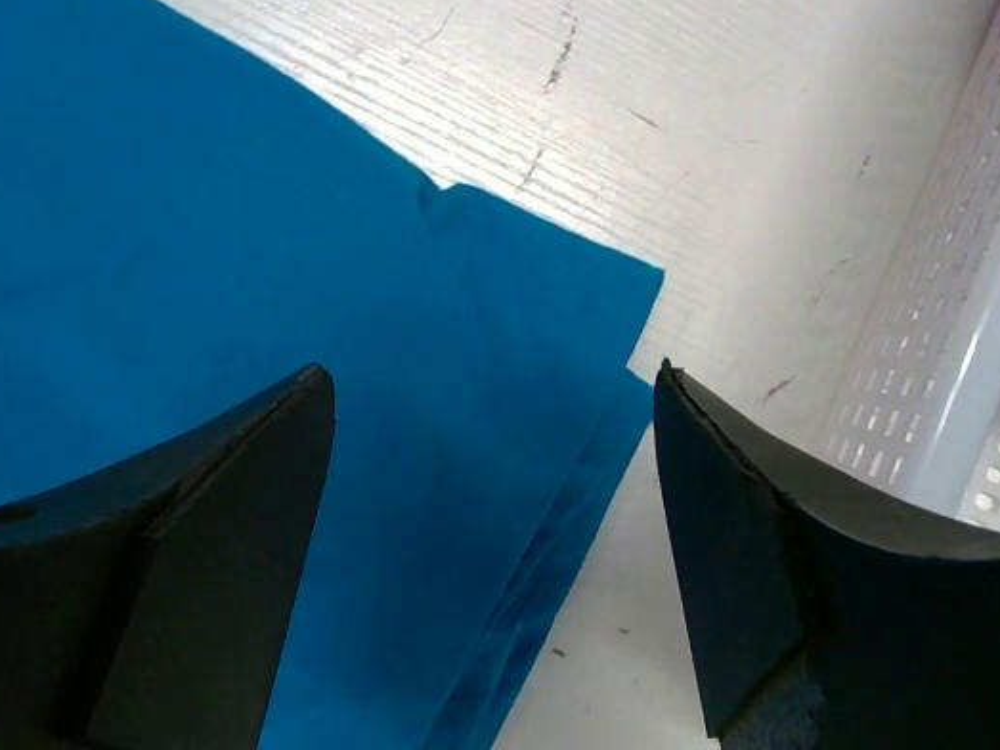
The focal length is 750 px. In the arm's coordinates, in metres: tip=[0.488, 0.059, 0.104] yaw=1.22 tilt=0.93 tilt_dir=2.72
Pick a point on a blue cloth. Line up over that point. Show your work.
Blue cloth: at (152, 228)
Spot straight below the gripper: (479, 365)
Error right in the picture ≈ -0.099 m
Error up in the picture ≈ 0.040 m
Picture right, in the arm's axes = (cos(yaw), sin(yaw)) = (cos(1.22), sin(1.22)) = (0.344, 0.939)
Picture up, in the arm's axes = (-sin(yaw), cos(yaw)) = (-0.939, 0.344)
Move = error right · picture right + error up · picture up = -0.099 · (0.344, 0.939) + 0.040 · (-0.939, 0.344) = (-0.072, -0.079) m
New position = tip + move = (0.488, 0.059) + (-0.072, -0.079) = (0.416, -0.020) m
Distance to move = √((-0.072)² + (-0.079)²) = 0.107 m
Lined up already (within 0.02 m)? 0.107 ≥ 0.02, so no
